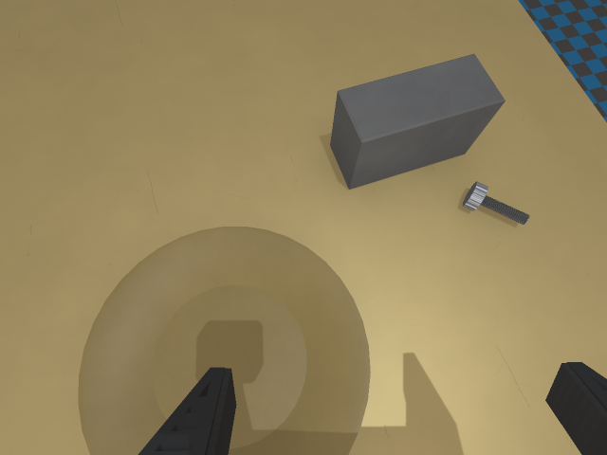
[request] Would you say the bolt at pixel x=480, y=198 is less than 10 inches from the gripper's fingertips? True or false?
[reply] true
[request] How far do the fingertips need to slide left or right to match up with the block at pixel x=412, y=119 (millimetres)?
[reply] right 38 millimetres
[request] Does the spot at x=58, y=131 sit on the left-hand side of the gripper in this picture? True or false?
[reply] true
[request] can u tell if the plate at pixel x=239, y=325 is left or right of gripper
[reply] left
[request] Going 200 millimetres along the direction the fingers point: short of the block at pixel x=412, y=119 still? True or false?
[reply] false
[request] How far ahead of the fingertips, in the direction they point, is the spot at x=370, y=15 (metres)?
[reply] ~0.305 metres
